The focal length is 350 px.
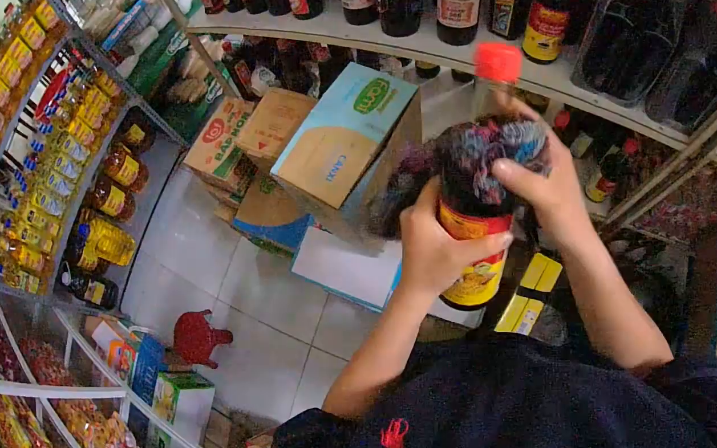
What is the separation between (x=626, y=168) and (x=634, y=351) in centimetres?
63.0

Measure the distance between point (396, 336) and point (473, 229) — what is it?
0.406ft

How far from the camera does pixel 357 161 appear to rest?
0.519m

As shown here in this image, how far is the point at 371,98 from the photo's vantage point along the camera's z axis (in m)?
0.543

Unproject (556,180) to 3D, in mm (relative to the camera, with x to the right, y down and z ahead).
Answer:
(140, -32, 222)

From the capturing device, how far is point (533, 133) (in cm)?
20.4

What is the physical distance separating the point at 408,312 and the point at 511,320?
0.559m

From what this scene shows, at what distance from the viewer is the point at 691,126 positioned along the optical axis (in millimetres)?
361

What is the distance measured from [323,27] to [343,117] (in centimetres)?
25.9

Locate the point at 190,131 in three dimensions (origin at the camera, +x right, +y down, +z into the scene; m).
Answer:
(-0.916, -0.471, 1.672)

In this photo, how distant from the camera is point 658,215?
24.16 inches

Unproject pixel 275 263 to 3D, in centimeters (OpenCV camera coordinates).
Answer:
(-35.1, 16.3, 144.1)

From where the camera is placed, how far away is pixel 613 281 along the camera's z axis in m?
0.232

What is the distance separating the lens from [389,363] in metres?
0.320

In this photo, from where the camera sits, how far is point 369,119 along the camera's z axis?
531mm

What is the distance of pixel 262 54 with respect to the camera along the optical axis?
0.932 m
